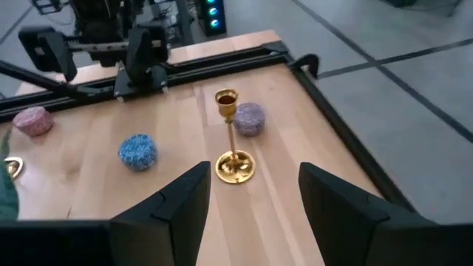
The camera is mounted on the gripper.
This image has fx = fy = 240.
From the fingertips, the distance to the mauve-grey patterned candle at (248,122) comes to thirteen inches.
